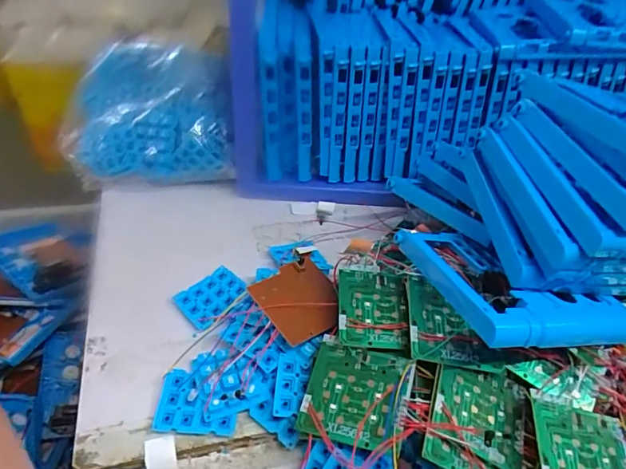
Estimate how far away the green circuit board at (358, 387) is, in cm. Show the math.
Opposite edges: (367, 349), (342, 443)
Physical size ≈ 7.0 cm
Size in the image = sqrt((367 - 342)^2 + (443 - 349)^2) = 97 px
Focal length ≈ 460 px
Depth = focal length * physical size / size in the image = 460 * 7.0 / 97 = 33.2 cm
